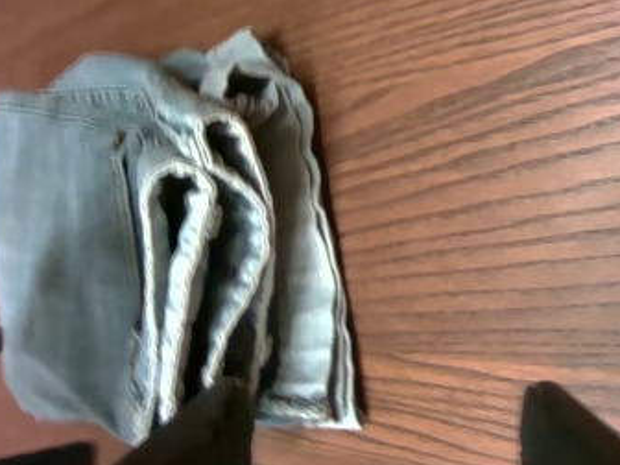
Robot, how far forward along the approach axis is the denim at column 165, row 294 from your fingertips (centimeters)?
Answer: 14.8 cm
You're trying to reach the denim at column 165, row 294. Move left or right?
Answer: left
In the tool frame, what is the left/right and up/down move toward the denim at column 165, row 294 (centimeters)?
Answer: left 9.7 cm and down 7.9 cm
